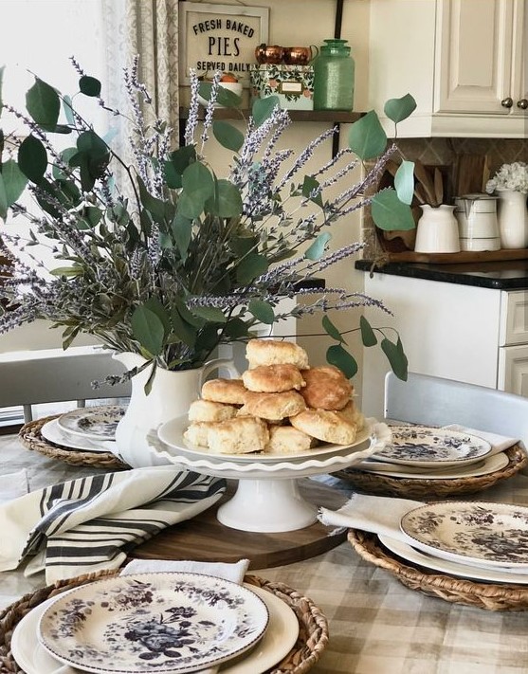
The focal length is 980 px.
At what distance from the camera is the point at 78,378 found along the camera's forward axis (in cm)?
216

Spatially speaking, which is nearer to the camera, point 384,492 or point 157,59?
point 384,492

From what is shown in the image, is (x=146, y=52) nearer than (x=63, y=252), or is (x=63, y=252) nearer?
(x=63, y=252)

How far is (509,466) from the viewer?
1520 mm

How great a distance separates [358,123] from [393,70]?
2.31m

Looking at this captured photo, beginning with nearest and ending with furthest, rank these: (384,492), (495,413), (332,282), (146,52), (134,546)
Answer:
1. (134,546)
2. (384,492)
3. (495,413)
4. (146,52)
5. (332,282)

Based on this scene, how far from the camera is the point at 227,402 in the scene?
4.13 feet

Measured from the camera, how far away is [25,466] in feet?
5.27

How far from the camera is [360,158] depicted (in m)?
1.28

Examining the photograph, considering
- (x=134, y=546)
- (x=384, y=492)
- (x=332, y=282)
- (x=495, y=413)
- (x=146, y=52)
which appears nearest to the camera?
(x=134, y=546)

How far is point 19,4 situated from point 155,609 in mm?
2534

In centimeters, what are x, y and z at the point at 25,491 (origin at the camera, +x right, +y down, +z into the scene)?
(-35, 23, 143)

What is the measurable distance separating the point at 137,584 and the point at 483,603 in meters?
0.36

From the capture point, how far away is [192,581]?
1.01 meters

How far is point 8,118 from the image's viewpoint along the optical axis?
119 inches

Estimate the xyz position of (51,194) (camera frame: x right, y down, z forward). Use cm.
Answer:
(-29, -19, 135)

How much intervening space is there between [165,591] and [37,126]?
0.63 meters

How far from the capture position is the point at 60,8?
3.10 metres

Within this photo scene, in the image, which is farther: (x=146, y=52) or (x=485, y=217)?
(x=485, y=217)

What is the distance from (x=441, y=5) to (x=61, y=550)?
2.61 metres

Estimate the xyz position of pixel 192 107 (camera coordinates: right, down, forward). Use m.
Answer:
(-0.10, -0.31, 1.32)

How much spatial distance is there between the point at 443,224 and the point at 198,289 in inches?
90.4

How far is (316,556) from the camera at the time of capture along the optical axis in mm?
1218
